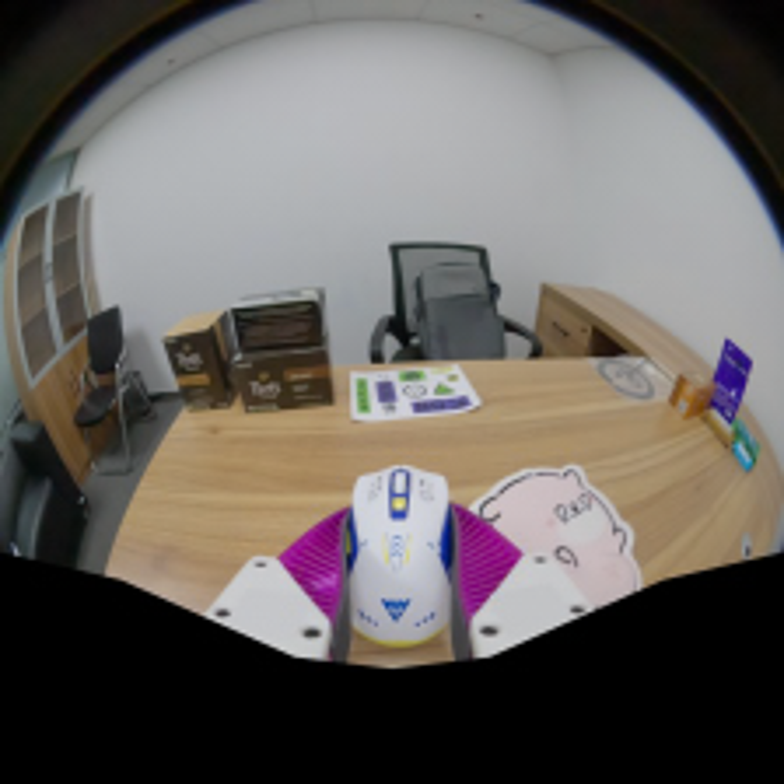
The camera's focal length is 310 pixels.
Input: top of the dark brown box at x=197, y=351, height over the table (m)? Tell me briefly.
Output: It reaches 0.148 metres.
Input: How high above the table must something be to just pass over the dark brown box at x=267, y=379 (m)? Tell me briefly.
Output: Its top is 0.095 metres up.
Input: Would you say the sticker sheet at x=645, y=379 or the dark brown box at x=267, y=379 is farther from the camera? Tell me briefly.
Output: The sticker sheet is the more distant one.
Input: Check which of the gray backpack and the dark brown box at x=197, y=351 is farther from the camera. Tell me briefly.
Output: That's the gray backpack.
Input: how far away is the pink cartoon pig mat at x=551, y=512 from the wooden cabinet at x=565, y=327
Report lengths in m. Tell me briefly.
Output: Close to 1.084 metres.
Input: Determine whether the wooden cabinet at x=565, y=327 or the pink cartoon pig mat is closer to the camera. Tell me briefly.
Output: It looks like the pink cartoon pig mat is nearer.
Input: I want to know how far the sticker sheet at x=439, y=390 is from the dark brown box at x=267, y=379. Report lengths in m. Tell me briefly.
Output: Estimated: 0.276 metres.
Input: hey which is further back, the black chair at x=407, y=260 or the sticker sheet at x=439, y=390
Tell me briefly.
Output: Farther: the black chair
